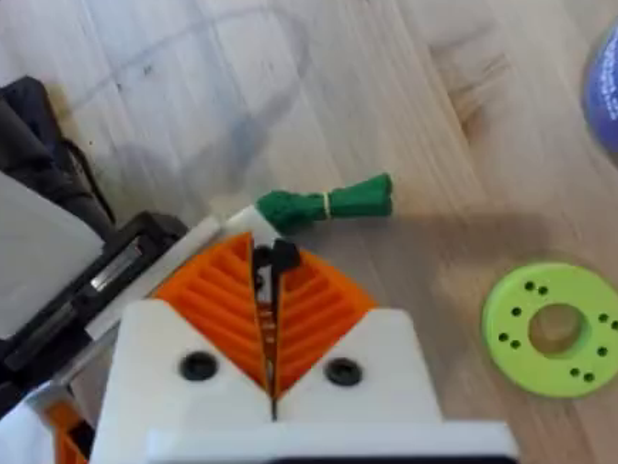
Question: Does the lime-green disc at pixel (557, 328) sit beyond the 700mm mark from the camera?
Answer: no

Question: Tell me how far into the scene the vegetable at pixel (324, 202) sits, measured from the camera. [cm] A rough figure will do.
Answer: The depth is 36cm.

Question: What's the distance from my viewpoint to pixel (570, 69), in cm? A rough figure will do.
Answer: It's about 37cm away.

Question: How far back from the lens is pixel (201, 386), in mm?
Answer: 129mm from the camera.

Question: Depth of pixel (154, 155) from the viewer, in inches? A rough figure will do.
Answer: Close to 16in.

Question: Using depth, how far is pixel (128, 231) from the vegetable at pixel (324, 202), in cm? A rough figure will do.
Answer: 18cm or so.

